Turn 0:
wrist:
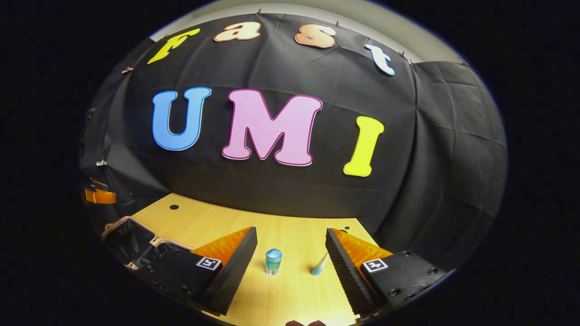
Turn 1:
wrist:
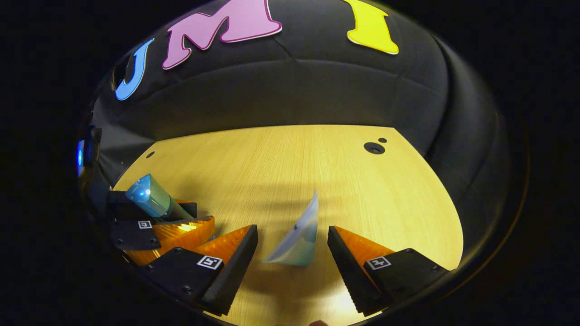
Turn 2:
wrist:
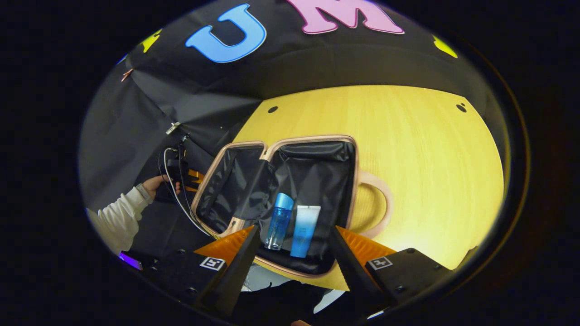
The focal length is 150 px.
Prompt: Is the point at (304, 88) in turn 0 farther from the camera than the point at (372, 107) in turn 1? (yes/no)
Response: Yes.

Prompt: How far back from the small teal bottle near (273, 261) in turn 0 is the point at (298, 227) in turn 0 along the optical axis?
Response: 0.322 m.

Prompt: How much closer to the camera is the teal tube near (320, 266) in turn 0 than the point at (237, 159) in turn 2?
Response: 0.148 m.

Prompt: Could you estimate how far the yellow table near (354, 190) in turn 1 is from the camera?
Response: 0.233 m.

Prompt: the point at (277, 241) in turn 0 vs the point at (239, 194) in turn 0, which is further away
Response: The point at (239, 194) in turn 0.

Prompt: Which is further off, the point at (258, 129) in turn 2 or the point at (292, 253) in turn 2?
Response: The point at (258, 129) in turn 2.

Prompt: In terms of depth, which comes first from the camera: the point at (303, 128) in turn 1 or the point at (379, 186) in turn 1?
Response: The point at (379, 186) in turn 1.

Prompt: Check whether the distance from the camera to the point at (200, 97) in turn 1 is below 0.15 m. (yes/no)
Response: No.

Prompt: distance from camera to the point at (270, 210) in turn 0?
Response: 0.672 m.

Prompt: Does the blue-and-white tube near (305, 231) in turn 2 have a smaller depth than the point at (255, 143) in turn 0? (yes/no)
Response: Yes.

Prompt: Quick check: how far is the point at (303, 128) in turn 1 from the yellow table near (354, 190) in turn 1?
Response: 0.270 m.

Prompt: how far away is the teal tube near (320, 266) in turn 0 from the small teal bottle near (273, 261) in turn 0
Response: 0.146 m.

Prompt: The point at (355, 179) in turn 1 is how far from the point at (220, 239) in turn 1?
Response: 0.240 m.

